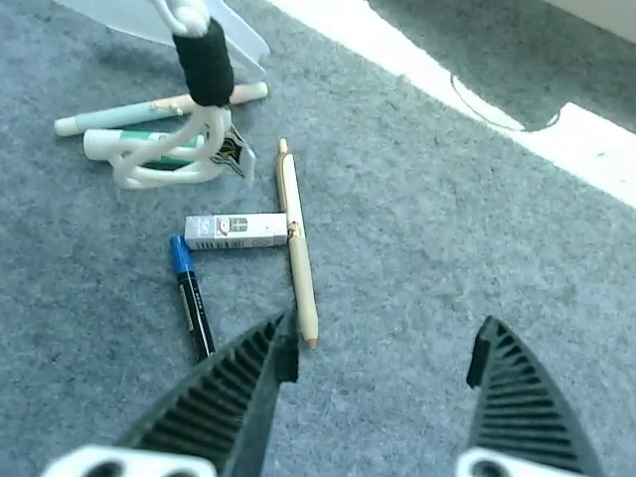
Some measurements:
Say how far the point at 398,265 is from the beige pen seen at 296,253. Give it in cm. about 6.5 centimetres
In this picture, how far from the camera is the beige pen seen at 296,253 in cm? about 26.8 centimetres
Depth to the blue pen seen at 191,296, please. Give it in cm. about 25.0 centimetres
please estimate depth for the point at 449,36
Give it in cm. about 38.5 centimetres
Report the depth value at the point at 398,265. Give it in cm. about 28.1 centimetres
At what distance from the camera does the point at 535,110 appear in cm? about 35.6 centimetres
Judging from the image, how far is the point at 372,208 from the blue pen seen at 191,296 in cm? about 12.7 centimetres
